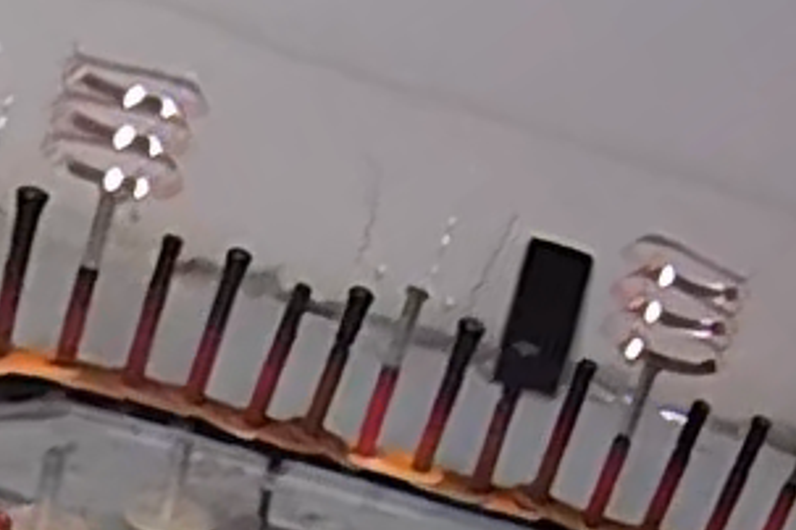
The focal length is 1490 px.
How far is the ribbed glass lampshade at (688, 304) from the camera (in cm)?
121.0
